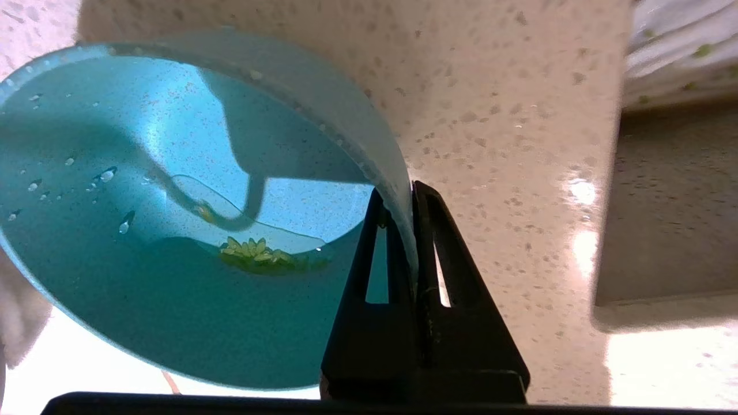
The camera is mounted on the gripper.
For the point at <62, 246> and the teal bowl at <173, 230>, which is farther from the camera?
The teal bowl at <173, 230>.
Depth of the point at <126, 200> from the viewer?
Approximately 6.3in.
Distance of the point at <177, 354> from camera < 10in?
Yes.
